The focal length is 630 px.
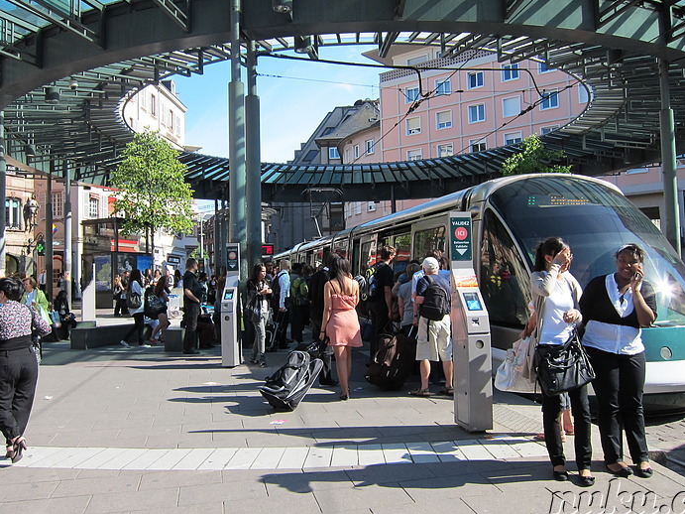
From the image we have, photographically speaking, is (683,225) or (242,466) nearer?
(242,466)

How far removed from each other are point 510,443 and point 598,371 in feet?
4.12

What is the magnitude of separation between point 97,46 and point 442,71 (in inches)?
1564

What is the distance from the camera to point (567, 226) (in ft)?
26.1

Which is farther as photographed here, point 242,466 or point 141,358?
point 141,358

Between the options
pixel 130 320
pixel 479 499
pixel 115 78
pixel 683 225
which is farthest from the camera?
pixel 683 225

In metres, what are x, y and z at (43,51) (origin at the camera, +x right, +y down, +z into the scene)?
(-6.40, -4.40, 13.31)

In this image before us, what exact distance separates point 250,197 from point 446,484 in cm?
913

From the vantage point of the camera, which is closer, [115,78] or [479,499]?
[479,499]

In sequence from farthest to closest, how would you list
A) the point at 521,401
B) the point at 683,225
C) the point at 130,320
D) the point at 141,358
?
the point at 683,225
the point at 130,320
the point at 141,358
the point at 521,401

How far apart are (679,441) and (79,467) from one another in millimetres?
5334

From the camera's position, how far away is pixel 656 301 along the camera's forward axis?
688cm

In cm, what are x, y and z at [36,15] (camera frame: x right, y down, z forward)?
(-575, -453, 1168)

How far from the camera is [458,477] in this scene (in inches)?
189

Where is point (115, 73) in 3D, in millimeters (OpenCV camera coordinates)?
(-5666, -4565, 15561)

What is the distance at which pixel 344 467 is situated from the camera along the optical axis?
5.07 m

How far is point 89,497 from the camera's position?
4.53 metres

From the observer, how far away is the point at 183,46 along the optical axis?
12859 millimetres

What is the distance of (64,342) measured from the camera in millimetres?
15020

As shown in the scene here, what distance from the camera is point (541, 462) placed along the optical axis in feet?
16.9

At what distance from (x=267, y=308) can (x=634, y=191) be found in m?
33.0

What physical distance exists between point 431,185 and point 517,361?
82.7 ft

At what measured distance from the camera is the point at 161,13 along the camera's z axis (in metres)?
12.6
